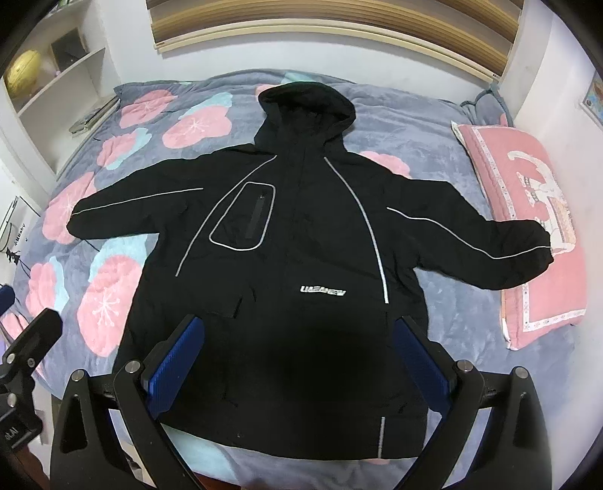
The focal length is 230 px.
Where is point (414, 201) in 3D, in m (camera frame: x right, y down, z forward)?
(0.250, -0.109, 0.462)

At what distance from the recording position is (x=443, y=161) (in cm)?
56.6

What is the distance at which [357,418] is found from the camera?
0.923ft

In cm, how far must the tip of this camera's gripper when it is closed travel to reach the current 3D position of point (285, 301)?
25.7

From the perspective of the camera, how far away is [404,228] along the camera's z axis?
434 millimetres

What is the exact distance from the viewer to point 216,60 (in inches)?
26.33

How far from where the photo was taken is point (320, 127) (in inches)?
23.13

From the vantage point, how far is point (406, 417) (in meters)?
0.27

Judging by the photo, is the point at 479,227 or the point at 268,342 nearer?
the point at 268,342

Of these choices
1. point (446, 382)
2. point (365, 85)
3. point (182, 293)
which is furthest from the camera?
point (365, 85)

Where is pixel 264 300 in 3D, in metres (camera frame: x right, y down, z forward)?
(-0.061, 0.083, 0.380)

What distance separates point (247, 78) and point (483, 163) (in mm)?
880

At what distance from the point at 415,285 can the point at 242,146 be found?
509 millimetres

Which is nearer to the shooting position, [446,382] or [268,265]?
[446,382]

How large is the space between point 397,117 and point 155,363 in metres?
0.83

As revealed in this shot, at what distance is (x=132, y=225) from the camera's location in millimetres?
444

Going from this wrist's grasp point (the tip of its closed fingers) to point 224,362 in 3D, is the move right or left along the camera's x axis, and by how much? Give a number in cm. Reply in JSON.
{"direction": "left", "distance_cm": 12.2}

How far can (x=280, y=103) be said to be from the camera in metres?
0.58

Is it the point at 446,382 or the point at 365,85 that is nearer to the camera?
the point at 446,382

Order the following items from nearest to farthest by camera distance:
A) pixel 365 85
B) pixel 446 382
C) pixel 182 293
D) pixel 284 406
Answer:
pixel 446 382
pixel 284 406
pixel 182 293
pixel 365 85

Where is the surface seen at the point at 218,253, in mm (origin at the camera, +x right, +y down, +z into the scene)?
(-155, 5, 420)

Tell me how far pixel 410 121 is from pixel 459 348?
68.3 centimetres

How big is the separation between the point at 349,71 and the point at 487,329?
3.092 feet

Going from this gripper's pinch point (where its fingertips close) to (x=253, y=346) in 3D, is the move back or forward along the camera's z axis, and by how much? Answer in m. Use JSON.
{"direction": "forward", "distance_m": 0.214}

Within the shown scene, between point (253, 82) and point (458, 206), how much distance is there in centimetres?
80.7

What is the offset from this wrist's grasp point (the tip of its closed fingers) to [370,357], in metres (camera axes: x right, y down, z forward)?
(0.110, 0.134, 0.204)

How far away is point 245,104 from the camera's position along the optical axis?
0.66 metres
